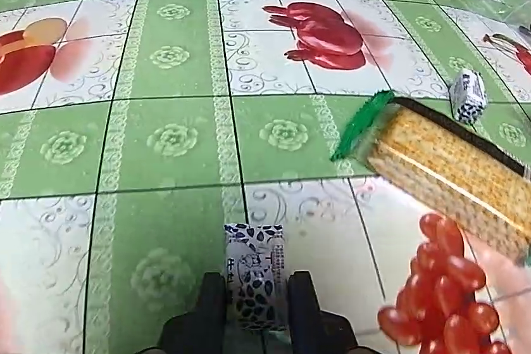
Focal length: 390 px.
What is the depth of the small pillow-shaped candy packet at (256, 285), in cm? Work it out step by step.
Actual size ~ 3.7 cm
Endpoints: (254, 226), (258, 331)
Size in pixels = sqrt((258 - 254)**2 + (331 - 226)**2) = 105 px
Depth = focal length * actual size / size in pixels = 390 * 3.7 / 105 = 13.7 cm
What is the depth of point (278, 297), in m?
0.123
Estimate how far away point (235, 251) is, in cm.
13.2
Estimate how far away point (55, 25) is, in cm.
23.5
